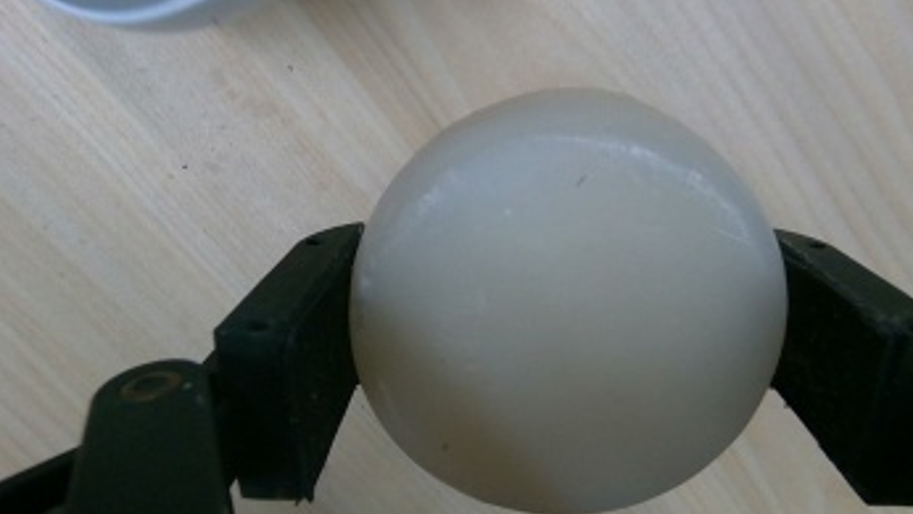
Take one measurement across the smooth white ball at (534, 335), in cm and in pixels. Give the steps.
True span ≈ 6.2 cm
Edges: (413, 457), (715, 156)
Span in pixels = √((715 - 413)² + (457 - 156)²) = 426 px
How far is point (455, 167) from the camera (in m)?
0.074
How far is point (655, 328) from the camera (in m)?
0.078
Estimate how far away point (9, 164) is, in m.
0.164
